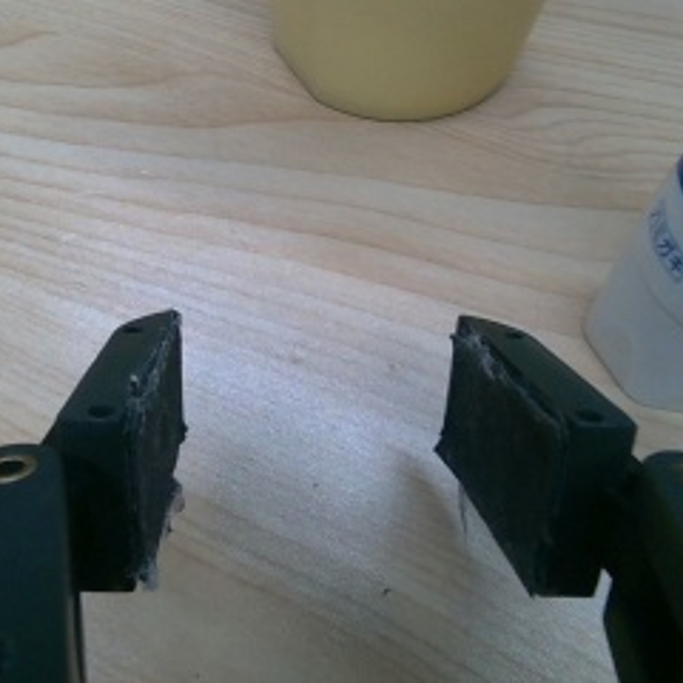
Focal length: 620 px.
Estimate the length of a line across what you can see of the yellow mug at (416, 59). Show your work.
Physical span: about 6.3 cm
Edge pixels: (283, 59), (516, 59)
Apparent span = 516 - 283 = 233 px
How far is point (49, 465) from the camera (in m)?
0.067
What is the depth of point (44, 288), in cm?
14.4
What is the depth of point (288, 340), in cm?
13.5
